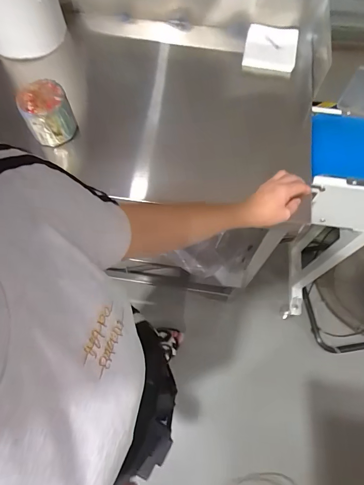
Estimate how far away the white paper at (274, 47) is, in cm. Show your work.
Endpoints: (244, 46), (296, 54)
Actual span ~ 12.4 cm
Apparent span = sqrt((296 - 244)**2 + (54 - 46)**2) = 53 px
Focal length ~ 330 px
Distance from the camera = focal length * actual span / apparent span = 330 * 12.4 / 53 = 77.2 cm
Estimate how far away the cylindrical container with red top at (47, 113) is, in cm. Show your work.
Endpoints: (32, 82), (63, 144)
Actual span ~ 13.1 cm
Apparent span = sqrt((63 - 32)**2 + (144 - 82)**2) = 69 px
Distance from the camera = focal length * actual span / apparent span = 330 * 13.1 / 69 = 62.7 cm
